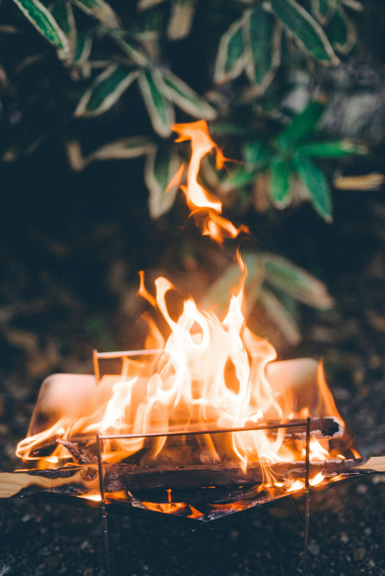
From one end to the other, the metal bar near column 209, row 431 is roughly 17.8 cm.
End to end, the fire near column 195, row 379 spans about 43.5 cm.
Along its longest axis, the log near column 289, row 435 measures 32.0 cm.
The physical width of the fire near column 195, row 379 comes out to 26.0 cm.
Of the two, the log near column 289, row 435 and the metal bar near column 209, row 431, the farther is the log.
